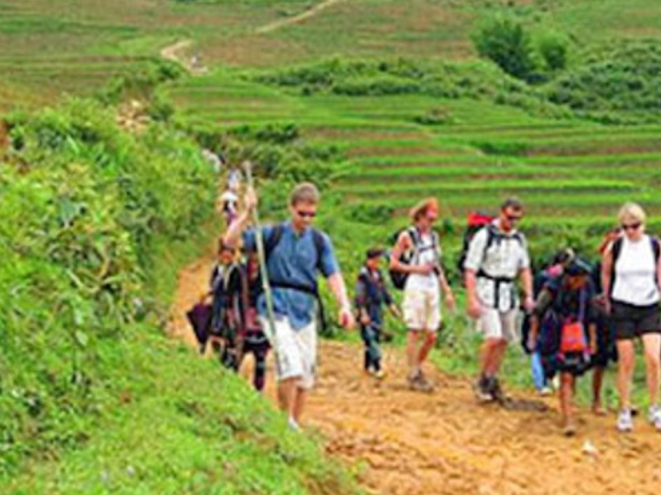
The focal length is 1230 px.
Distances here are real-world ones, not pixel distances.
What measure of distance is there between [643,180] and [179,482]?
1321 inches

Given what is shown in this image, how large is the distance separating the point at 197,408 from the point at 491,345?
13.1ft

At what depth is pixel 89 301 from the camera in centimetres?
678

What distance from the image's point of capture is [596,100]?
55.8 m

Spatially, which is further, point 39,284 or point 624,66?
point 624,66

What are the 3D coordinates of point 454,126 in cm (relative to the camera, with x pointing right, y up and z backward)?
(446, 436, -4398)

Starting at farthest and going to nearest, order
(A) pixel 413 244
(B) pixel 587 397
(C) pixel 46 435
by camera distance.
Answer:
1. (B) pixel 587 397
2. (A) pixel 413 244
3. (C) pixel 46 435

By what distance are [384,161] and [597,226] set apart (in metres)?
7.75

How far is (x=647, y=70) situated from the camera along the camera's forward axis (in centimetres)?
5886

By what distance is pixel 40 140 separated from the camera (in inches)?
638

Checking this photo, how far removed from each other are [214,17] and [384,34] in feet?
35.8

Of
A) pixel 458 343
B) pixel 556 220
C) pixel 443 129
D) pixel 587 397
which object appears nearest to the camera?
pixel 587 397

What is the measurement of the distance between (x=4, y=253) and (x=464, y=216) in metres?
25.9

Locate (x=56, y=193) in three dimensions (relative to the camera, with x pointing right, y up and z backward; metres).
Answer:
(-1.77, 0.35, -8.13)

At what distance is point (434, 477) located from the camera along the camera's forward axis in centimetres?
778

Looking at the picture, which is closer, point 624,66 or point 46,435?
point 46,435

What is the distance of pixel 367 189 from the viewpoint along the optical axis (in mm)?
33856

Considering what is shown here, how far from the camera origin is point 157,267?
17209mm

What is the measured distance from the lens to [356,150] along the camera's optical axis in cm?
3784

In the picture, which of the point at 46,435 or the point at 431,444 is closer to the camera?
the point at 46,435

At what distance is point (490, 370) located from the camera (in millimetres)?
10143

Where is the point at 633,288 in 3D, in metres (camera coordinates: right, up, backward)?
(2.25, -0.31, -9.05)

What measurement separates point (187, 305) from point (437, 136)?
26.1 meters
